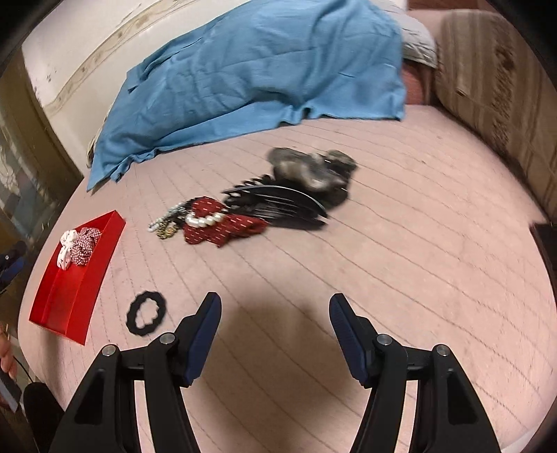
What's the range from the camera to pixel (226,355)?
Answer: By my estimate, pixel (226,355) is 156 mm from the camera.
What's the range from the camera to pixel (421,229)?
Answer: By my estimate, pixel (421,229) is 185 mm from the camera.
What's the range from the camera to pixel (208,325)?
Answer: By my estimate, pixel (208,325) is 90 mm from the camera.
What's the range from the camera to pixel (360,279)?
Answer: By my estimate, pixel (360,279) is 173 mm from the camera.
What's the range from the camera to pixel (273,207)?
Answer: By my estimate, pixel (273,207) is 213 mm from the camera.
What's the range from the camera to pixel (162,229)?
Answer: By my estimate, pixel (162,229) is 272 mm from the camera.
